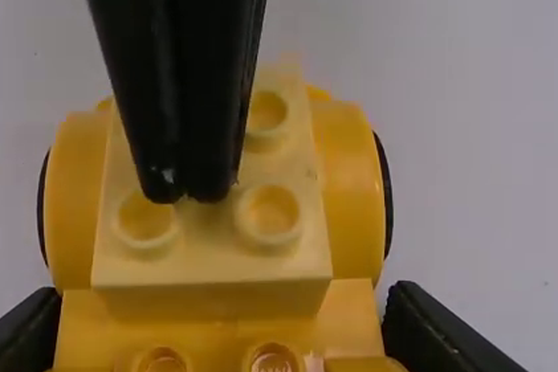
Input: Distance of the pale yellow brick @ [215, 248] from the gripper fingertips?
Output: Approx. 29 mm.
